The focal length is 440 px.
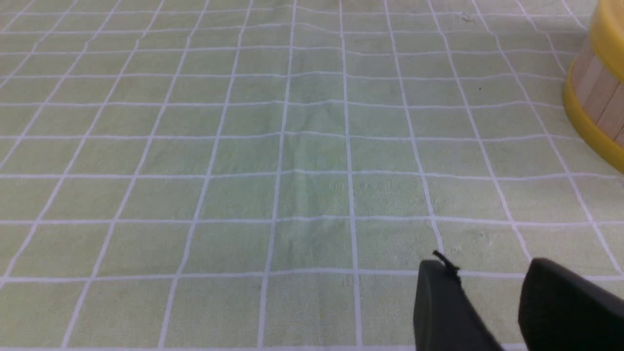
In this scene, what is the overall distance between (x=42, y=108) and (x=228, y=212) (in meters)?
0.213

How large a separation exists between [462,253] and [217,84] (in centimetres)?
25.9

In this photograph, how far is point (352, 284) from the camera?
251 mm

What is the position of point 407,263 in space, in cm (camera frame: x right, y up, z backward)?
(5.5, -4.9, -26.0)

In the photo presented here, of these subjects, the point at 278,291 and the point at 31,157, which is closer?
the point at 278,291

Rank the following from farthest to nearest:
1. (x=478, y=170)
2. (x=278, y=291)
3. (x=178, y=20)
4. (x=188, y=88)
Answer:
(x=178, y=20)
(x=188, y=88)
(x=478, y=170)
(x=278, y=291)

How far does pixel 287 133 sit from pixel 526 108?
198 millimetres

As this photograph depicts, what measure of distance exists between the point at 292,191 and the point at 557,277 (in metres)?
0.214

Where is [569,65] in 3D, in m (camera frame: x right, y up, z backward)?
(0.235, 0.107, -0.407)

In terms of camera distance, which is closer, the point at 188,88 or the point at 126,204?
the point at 126,204

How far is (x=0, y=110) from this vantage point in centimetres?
37.7

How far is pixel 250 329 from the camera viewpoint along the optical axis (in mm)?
234

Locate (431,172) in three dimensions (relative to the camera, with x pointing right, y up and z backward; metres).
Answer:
(0.084, 0.006, -0.313)

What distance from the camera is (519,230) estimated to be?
27.6cm

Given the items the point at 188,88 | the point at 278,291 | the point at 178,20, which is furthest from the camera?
the point at 178,20

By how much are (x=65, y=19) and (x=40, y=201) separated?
29.1 centimetres

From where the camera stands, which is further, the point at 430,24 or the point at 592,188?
the point at 430,24

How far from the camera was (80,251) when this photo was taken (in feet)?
0.885

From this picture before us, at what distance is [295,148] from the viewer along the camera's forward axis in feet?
1.100

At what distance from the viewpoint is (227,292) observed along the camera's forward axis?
0.819 feet

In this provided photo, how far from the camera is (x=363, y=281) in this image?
25.2 cm

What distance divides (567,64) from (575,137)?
0.365ft

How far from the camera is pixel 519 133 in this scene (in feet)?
1.123
